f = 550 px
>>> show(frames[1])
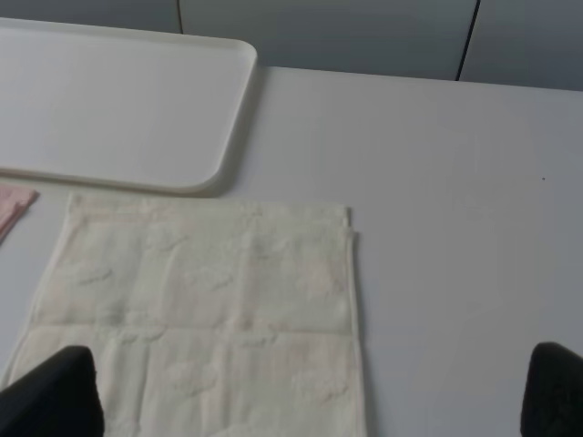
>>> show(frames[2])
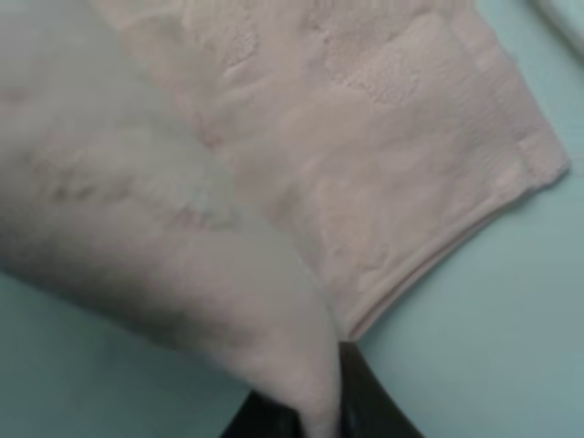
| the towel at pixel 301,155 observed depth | 202 millimetres |
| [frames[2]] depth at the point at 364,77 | 205 millimetres |
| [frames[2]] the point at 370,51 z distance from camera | 206 millimetres |
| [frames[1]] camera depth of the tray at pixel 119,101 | 597 millimetres |
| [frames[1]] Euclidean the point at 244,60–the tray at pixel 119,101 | 155 millimetres |
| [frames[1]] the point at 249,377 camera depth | 398 millimetres |
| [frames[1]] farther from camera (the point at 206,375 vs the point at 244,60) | the point at 244,60 |
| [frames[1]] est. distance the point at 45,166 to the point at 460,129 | 419 millimetres |
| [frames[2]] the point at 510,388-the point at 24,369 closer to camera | the point at 24,369 |
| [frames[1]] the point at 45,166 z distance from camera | 529 millimetres |
